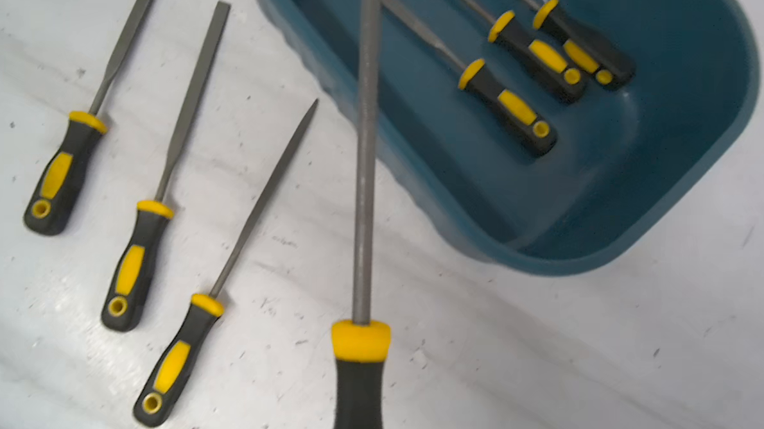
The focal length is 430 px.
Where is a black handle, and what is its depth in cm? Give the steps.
Position in the image: (59, 186)
Edges: (38, 232), (93, 116)
Apparent size = √((93 - 38)² + (232 - 116)²) = 128 px
Physical size ≈ 6.0 cm
Distance = focal length · physical size / apparent size = 430 · 6.0 / 128 = 20.2 cm
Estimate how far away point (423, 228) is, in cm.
23.2
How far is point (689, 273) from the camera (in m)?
0.239
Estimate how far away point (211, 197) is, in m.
0.227
